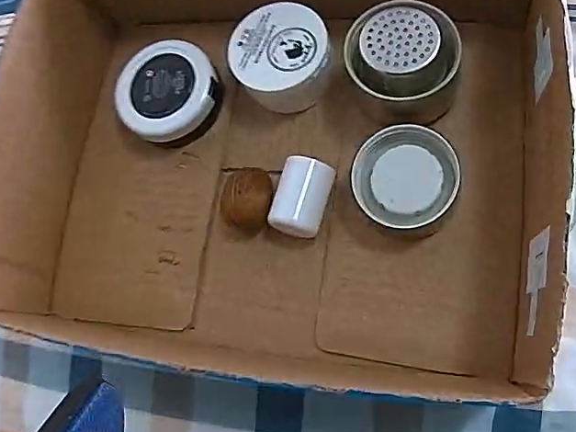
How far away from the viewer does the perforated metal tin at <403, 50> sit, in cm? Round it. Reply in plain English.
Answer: From where the picture was taken, the perforated metal tin at <403, 50> is about 31 cm away.
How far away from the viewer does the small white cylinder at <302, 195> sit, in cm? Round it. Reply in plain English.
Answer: From where the picture was taken, the small white cylinder at <302, 195> is about 34 cm away.
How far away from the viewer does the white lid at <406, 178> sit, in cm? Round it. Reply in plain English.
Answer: From where the picture was taken, the white lid at <406, 178> is about 32 cm away.
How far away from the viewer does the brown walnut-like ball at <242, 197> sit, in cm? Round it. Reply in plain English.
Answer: From where the picture was taken, the brown walnut-like ball at <242, 197> is about 35 cm away.
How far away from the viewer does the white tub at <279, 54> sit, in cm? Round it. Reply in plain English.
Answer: From where the picture was taken, the white tub at <279, 54> is about 34 cm away.
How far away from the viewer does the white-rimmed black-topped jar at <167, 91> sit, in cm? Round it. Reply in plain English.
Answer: From where the picture was taken, the white-rimmed black-topped jar at <167, 91> is about 36 cm away.
